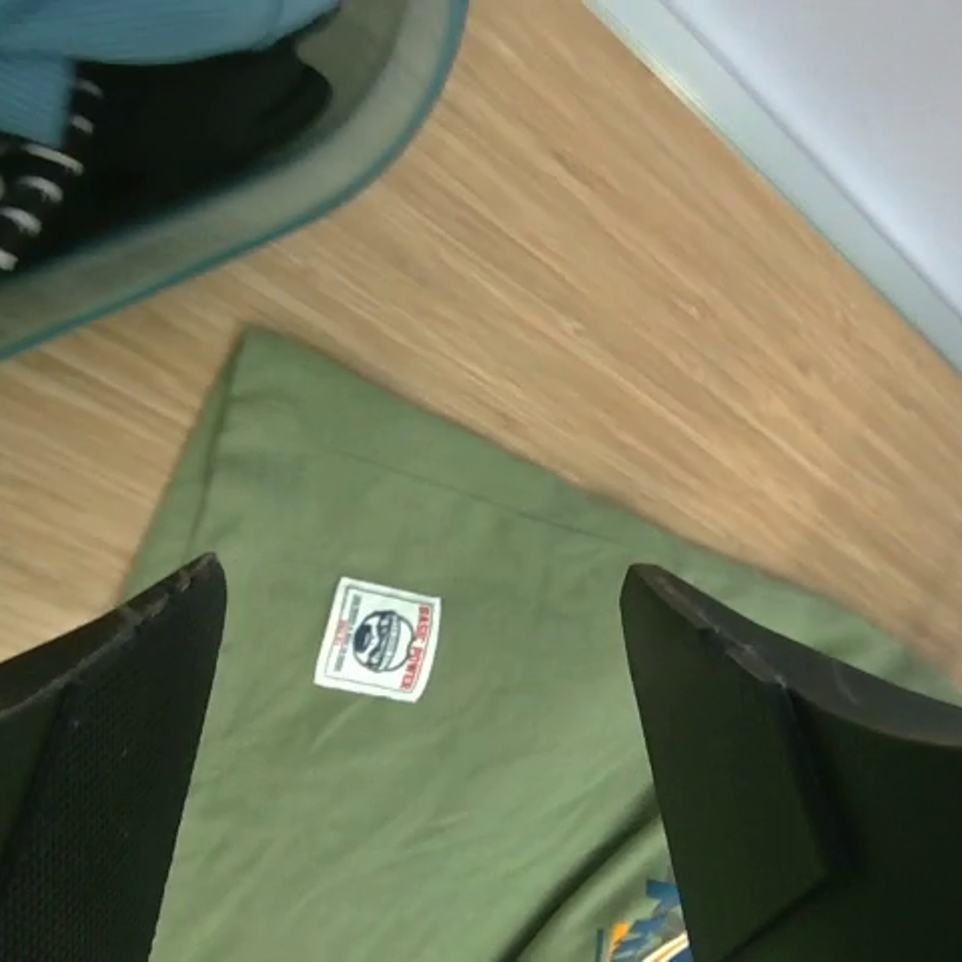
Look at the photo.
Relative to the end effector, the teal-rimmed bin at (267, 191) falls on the left.
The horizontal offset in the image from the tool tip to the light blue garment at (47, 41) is 2.6 in left.
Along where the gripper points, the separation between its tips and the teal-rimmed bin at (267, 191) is 3.3 in.
